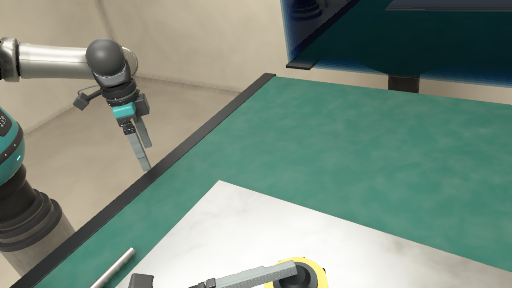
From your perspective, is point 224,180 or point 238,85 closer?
point 224,180

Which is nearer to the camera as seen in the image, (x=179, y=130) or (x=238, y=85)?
(x=179, y=130)

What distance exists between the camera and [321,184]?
71.3cm

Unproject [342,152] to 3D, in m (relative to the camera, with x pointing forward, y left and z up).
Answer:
(0.780, -0.176, -0.017)

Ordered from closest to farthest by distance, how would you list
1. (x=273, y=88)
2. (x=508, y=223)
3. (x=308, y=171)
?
(x=508, y=223)
(x=308, y=171)
(x=273, y=88)

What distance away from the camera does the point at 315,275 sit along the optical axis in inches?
18.80

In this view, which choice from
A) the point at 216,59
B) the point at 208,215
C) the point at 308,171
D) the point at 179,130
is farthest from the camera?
the point at 216,59

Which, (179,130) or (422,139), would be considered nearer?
(422,139)

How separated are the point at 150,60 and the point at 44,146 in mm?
1035

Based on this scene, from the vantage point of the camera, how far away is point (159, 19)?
9.101 ft

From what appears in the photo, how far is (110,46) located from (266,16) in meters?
1.70

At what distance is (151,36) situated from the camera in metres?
2.93

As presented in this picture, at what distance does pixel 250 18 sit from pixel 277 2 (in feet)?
0.75

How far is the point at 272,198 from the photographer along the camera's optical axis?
690 millimetres

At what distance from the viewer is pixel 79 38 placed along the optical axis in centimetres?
297.2

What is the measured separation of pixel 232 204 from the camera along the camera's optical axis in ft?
2.28

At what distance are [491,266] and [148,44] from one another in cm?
290.2

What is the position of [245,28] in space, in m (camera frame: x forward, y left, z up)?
(2.396, 0.065, 0.721)

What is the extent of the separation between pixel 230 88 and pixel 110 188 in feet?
3.69

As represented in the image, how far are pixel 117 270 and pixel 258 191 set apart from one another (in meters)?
0.28

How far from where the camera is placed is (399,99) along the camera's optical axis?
90.5 cm

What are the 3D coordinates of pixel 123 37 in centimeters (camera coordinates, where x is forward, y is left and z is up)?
(312.6, 107.9, 86.7)

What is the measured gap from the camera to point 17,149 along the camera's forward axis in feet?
2.65
